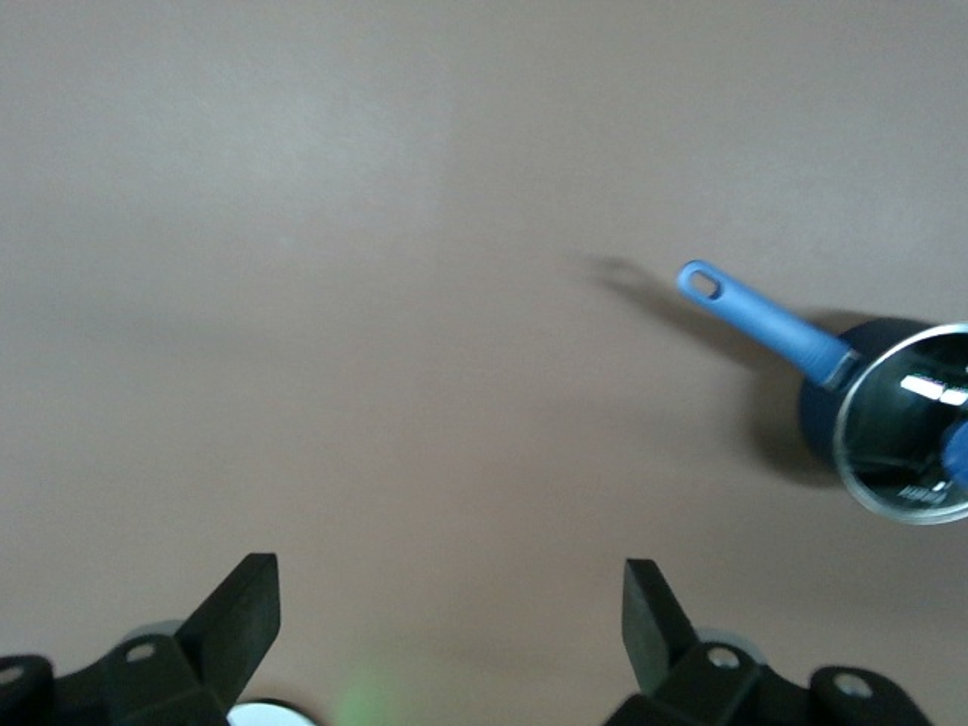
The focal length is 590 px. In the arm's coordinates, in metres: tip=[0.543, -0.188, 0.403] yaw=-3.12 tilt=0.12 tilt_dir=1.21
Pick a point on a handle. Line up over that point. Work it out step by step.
Handle: pixel (808, 347)
Going straight down, the gripper lands at: (497, 348)
Offset right in the picture: about 0.244 m
Offset up in the picture: about 0.015 m
Picture right, in the arm's axes = (cos(yaw), sin(yaw)) = (cos(-3.12), sin(-3.12)) = (-1.000, -0.022)
Picture up, in the arm's axes = (-sin(yaw), cos(yaw)) = (0.022, -1.000)
Move = offset right * picture right + offset up * picture up = 0.244 * (-1.000, -0.022) + 0.015 * (0.022, -1.000) = (-0.244, -0.020) m
New position = tip + move = (0.543, -0.188) + (-0.244, -0.020) = (0.299, -0.208) m
Length of the move = sqrt((-0.244)^2 + (-0.020)^2) = 0.245 m
Lined up to begin with (within 0.02 m)? 0.245 >= 0.02, so no
